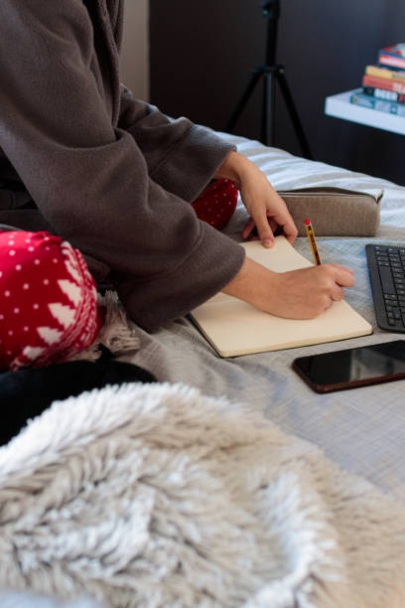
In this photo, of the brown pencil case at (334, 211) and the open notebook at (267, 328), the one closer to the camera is the open notebook.
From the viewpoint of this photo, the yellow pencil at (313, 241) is 1.394 meters away.
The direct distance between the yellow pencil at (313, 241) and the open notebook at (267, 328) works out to 0.192 meters.
